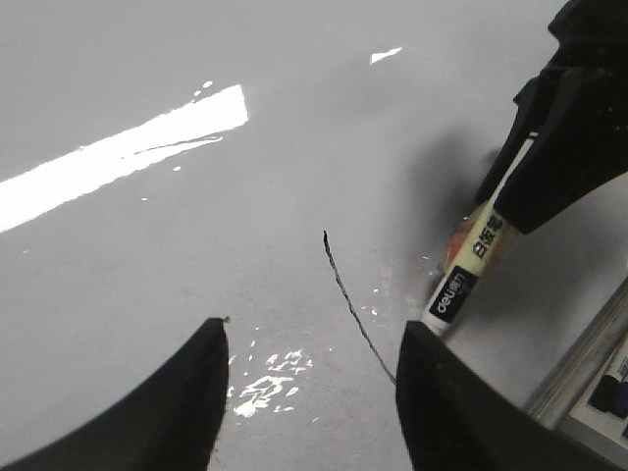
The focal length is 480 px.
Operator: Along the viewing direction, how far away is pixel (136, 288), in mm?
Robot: 217
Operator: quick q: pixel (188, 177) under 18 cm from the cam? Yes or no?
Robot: no
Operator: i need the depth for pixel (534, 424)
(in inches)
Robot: 2.8
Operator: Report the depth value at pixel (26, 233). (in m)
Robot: 0.210
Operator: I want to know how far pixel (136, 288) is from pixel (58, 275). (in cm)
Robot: 3.2
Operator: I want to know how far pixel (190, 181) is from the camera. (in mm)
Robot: 243
